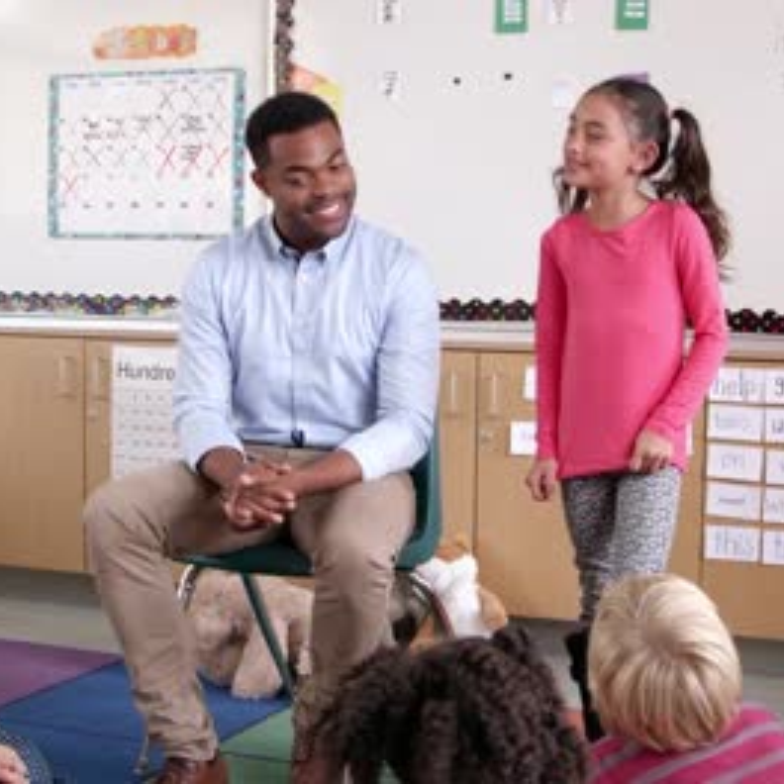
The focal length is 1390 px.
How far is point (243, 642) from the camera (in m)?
3.097
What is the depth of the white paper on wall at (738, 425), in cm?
320.7
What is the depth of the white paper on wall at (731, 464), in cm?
321.3
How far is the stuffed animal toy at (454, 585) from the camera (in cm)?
325.4
